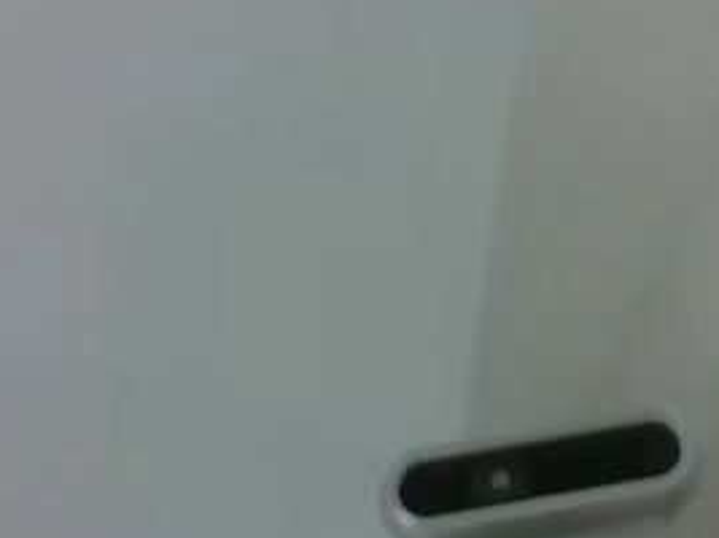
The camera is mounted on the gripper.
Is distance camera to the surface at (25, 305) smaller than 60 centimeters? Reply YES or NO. NO
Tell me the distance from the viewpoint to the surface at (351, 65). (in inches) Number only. 36.6
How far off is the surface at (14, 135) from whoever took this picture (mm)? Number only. 914
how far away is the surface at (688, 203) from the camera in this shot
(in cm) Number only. 188.9
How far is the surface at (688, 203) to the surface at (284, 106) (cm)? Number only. 105.2
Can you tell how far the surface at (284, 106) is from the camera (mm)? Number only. 925
